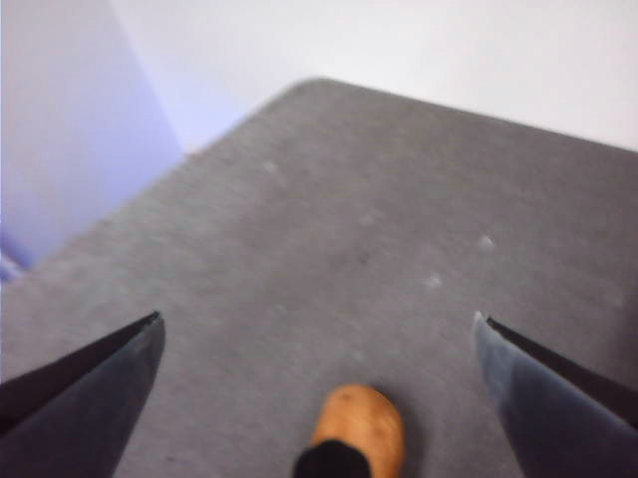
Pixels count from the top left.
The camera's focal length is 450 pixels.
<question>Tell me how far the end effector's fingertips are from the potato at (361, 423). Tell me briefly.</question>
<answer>The straight-line distance between the gripper tips and the potato at (361, 423) is 0.192 m.</answer>
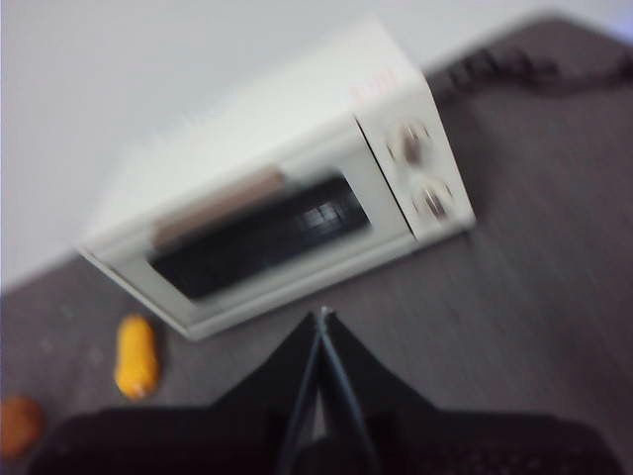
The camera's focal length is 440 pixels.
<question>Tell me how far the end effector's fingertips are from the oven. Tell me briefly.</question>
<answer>The straight-line distance between the gripper tips and the oven is 0.303 m.</answer>
